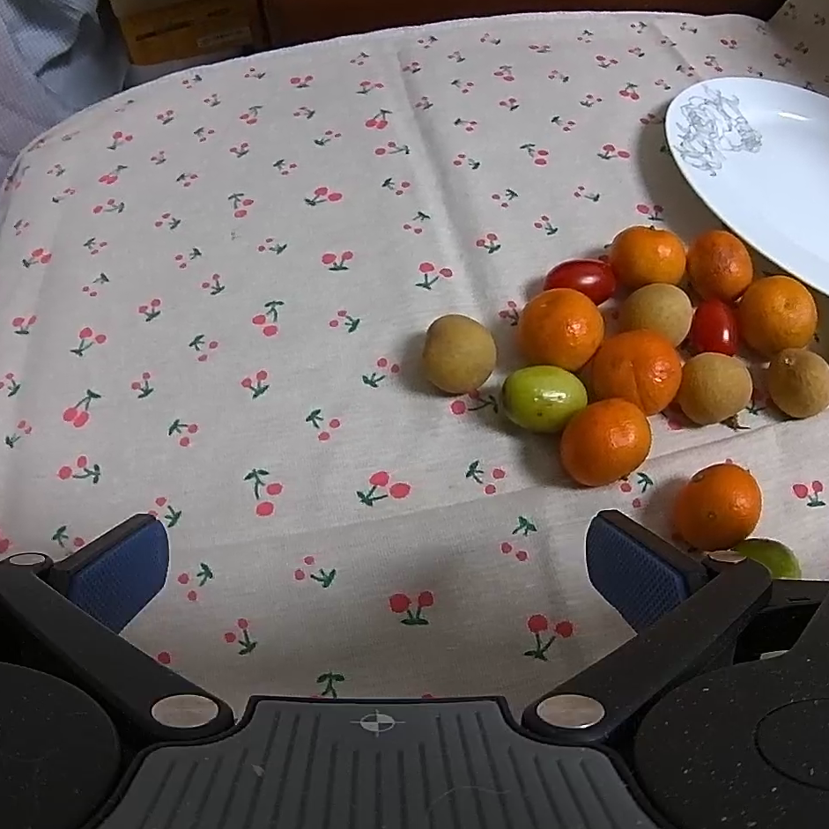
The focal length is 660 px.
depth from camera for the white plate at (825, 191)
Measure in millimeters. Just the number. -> 293
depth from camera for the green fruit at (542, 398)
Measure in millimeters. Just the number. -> 219
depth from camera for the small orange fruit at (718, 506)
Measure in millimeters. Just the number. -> 186
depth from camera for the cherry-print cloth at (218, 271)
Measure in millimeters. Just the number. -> 292
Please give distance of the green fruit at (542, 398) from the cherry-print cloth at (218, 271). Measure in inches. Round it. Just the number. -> 6
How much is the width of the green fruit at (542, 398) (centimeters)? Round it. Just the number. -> 3
